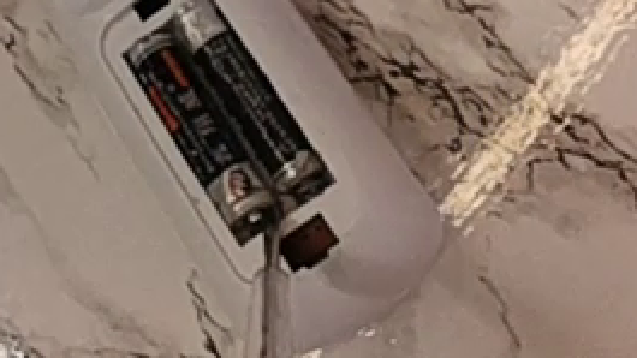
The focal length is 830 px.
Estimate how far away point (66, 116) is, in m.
0.18
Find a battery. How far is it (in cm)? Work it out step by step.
Pixel: (205, 142)
Opposite edges: (142, 39), (263, 230)
Apparent size = √((263 − 142)² + (230 − 39)²) = 226 px
Actual size ≈ 4.5 cm
Distance = focal length × actual size ÷ apparent size = 830 × 4.5 ÷ 226 = 16.5 cm
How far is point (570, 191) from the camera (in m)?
0.16
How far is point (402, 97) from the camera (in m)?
0.17
